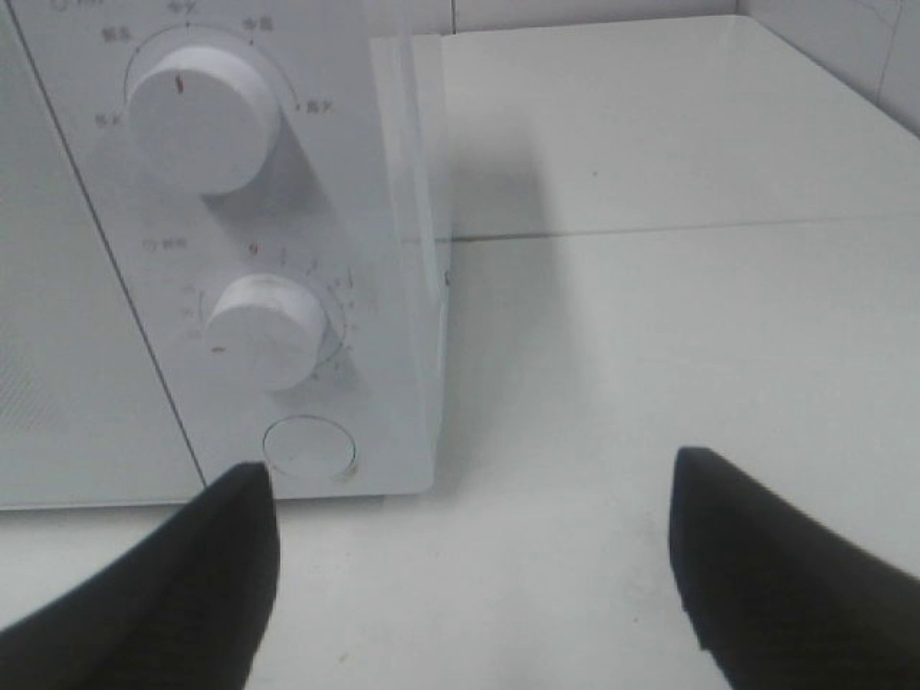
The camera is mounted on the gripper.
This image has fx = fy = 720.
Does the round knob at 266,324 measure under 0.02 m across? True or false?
False
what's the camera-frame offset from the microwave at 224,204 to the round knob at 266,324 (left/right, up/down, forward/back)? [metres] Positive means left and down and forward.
-0.011, 0.037, 0.006
